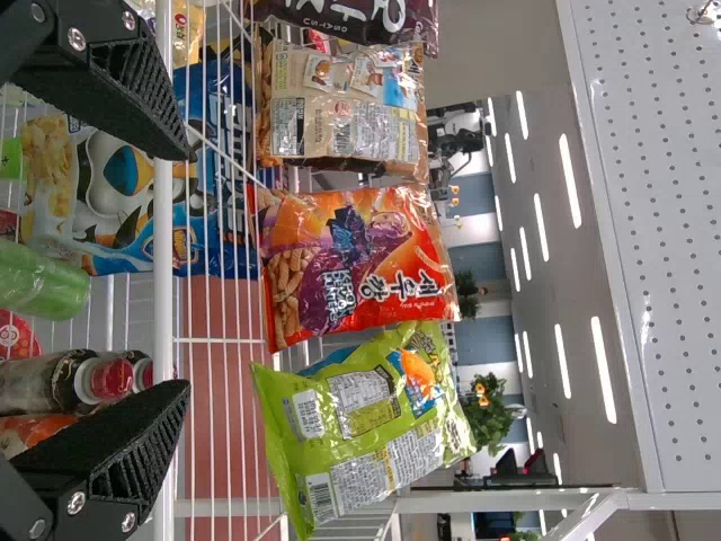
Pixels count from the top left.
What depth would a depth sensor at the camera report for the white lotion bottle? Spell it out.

white lotion bottle not visible

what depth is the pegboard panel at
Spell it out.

forty-four centimetres

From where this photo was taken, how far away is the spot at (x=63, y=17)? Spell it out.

ten centimetres

